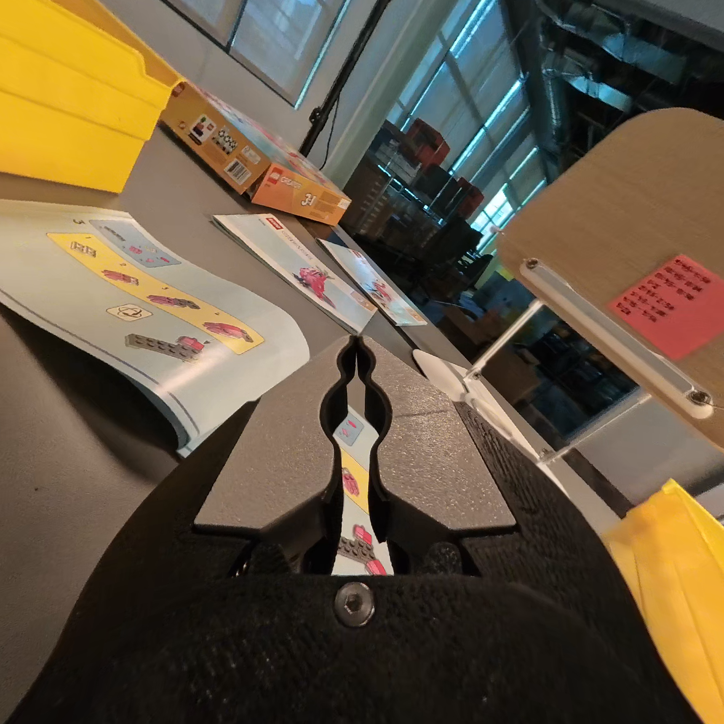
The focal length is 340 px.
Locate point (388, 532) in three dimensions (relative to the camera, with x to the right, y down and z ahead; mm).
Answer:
(6, 39, 77)

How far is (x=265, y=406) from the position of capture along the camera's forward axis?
0.09m

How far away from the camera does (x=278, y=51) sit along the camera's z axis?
276.5 cm

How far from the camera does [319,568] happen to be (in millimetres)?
154

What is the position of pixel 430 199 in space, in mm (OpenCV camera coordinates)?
(863, -2089, 4428)

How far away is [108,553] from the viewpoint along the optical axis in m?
0.06

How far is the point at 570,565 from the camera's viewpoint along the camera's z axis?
2.29 inches

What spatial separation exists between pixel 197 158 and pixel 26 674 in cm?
54.8

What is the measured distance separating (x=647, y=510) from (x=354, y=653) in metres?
0.39

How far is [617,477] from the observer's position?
11.055ft

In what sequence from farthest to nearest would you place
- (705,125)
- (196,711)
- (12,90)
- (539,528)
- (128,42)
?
(705,125), (128,42), (12,90), (539,528), (196,711)

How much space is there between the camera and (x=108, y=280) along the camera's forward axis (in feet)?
0.66

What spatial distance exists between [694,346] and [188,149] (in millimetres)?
632

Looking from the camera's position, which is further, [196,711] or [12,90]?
[12,90]

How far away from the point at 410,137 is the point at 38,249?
14.430 feet

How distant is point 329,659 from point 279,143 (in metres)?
0.68

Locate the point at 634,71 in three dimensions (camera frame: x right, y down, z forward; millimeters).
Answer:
(2449, -2613, 3161)

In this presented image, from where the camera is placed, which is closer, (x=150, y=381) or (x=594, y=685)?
(x=594, y=685)

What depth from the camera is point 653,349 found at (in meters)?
0.32

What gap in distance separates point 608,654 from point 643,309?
38.5cm

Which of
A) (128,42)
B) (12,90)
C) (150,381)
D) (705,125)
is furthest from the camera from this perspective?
(705,125)

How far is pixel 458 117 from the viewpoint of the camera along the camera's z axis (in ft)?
14.91

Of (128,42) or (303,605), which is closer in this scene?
(303,605)
